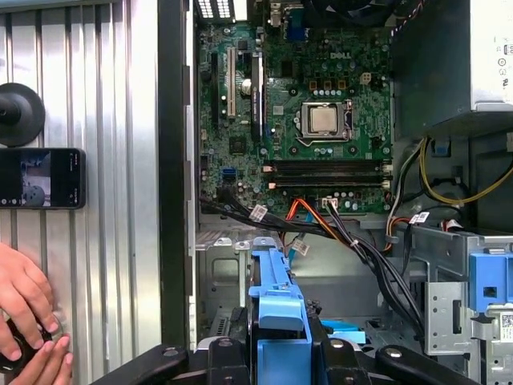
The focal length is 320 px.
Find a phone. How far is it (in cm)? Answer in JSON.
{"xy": [40, 178], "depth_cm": 40.7}
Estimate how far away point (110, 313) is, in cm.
42.1
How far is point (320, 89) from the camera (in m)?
0.40
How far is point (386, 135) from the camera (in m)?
0.40
